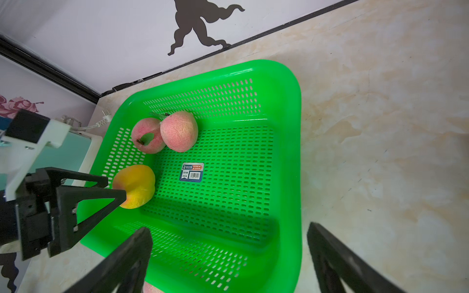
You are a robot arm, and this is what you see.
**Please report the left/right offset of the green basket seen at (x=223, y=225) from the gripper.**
left by 1 centimetre

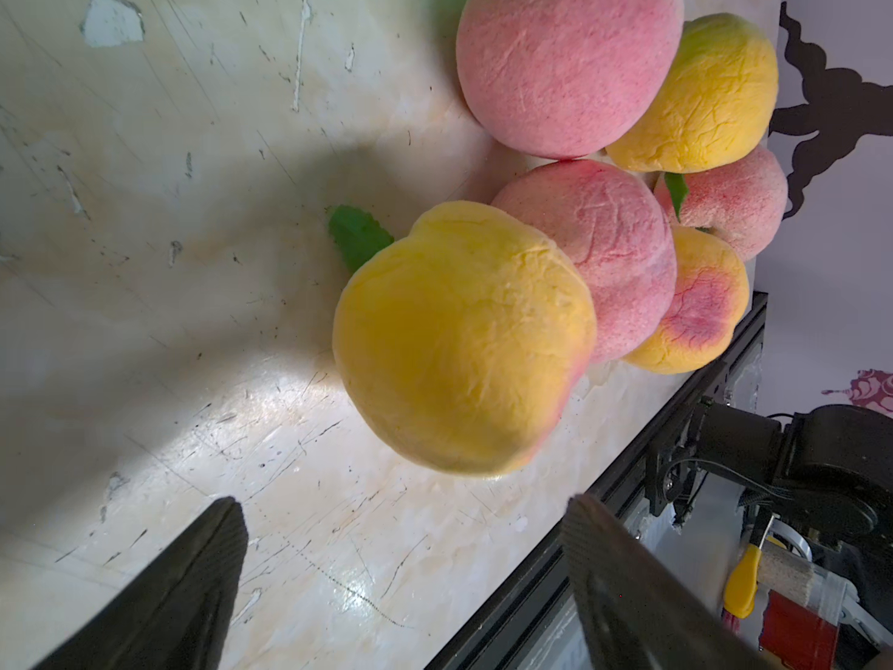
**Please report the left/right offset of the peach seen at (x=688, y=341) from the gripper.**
right by 14 centimetres

